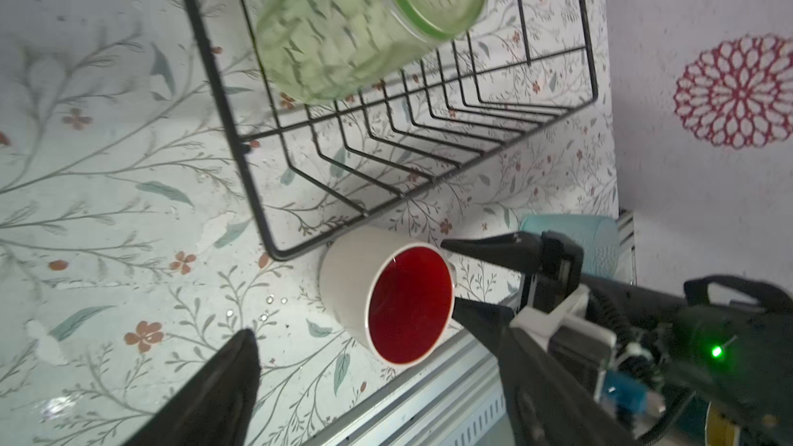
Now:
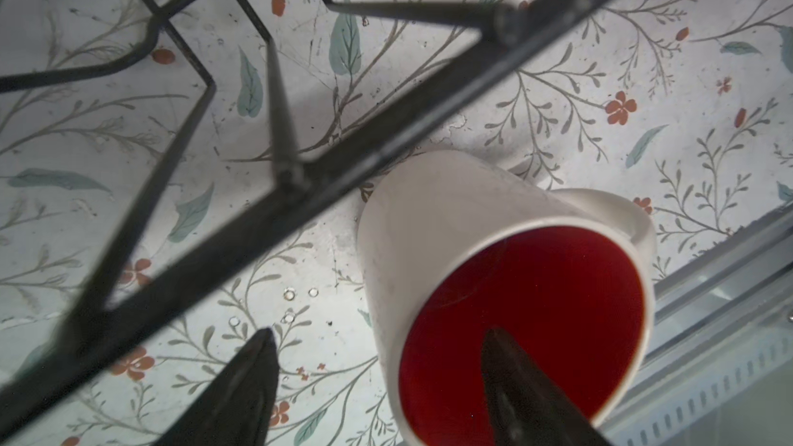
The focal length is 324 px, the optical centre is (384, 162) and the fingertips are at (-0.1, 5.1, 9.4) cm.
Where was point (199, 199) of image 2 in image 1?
[241, 223]
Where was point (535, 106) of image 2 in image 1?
[412, 215]
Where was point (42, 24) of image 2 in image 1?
[203, 112]
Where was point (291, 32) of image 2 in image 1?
[317, 151]
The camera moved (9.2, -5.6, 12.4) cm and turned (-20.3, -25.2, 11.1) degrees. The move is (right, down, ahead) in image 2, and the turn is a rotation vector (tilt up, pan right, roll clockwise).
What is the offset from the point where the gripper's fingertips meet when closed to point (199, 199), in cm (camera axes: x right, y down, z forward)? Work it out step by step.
Same point in image 1: (241, 223)
Lens distortion: small
Without the rotation = (241, 223) rotated by (20.3, 25.2, -11.1) degrees = (395, 116)
Disparity in x = 395 − 199 = 196 px
Pixels from centre = 395 − 384 = 11 px
Depth = (focal length × move right − pixels from centre × move ahead) / disparity = (324 × 9.2 − 11 × 12.4) / 196 = (2980.8 − 136.4) / 196 = 2844.4 / 196 = 14.5 cm
Right of the camera ≈ -8.2 cm
Down from the camera ≈ 1.5 cm
Offset = (right, down, depth) − fingertips = (-8.2, 1.5, 14.5) − (-0.1, 5.1, 9.4) = (-8.1, -3.6, 5.1) cm
Between the fingers? no
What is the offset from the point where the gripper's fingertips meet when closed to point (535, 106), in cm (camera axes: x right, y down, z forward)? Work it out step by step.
Same point in image 1: (412, 215)
Lens distortion: small
Without the rotation = (412, 215) rotated by (20.3, 25.2, -11.1) degrees = (574, 73)
Disparity in x = 574 − 535 = 39 px
Pixels from centre = 574 − 384 = 190 px
Depth = (focal length × move right − pixels from centre × move ahead) / disparity = (324 × 9.2 − 190 × 12.4) / 39 = (2980.8 − 2356) / 39 = 624.8 / 39 = 16.0 cm
Right of the camera ≈ 7.5 cm
Down from the camera ≈ -2.6 cm
Offset = (right, down, depth) − fingertips = (7.5, -2.6, 16.0) − (-0.1, 5.1, 9.4) = (7.6, -7.7, 6.6) cm
Between the fingers? no
